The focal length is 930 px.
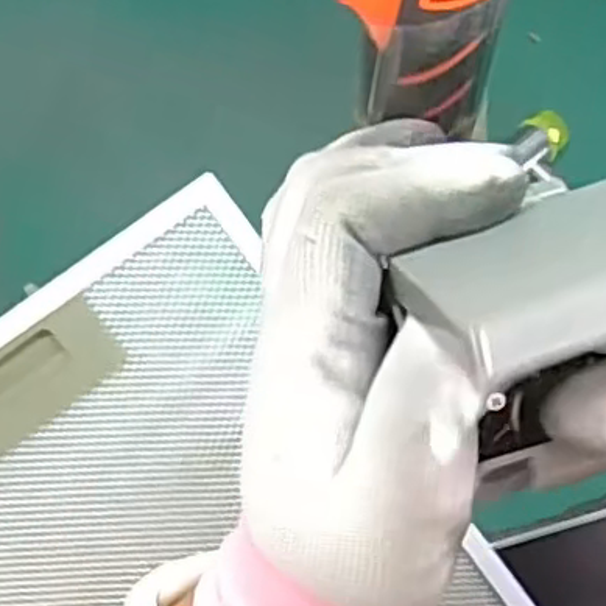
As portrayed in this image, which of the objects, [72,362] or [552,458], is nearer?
[552,458]

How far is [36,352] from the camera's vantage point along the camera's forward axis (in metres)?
0.460

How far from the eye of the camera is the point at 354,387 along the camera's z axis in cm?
21.4

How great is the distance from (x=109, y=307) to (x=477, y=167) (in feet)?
0.925

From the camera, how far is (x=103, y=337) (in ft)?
1.502

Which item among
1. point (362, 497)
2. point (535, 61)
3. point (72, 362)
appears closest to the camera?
point (362, 497)

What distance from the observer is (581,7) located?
0.600 meters

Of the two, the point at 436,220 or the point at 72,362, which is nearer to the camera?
the point at 436,220

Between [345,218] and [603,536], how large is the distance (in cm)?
51.2

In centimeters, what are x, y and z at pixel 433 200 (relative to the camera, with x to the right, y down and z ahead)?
(2.9, -2.3, 20.8)

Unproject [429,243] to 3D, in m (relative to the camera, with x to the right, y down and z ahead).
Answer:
(0.029, -0.013, 0.214)

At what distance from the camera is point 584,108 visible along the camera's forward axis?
1.835 feet

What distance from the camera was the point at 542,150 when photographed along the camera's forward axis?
0.535m

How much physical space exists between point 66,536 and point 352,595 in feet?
0.902

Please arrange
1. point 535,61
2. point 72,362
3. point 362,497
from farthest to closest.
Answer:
point 535,61 → point 72,362 → point 362,497

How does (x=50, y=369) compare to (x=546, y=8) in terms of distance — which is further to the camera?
(x=546, y=8)

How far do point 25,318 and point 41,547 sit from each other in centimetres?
10.9

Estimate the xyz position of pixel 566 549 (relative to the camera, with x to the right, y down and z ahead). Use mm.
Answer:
(180, 168, 610)

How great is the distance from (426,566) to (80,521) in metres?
0.284

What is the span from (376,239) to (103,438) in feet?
0.924

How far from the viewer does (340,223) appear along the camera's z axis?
8.23 inches

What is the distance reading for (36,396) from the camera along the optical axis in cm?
45.7

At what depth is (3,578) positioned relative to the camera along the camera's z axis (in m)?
0.453
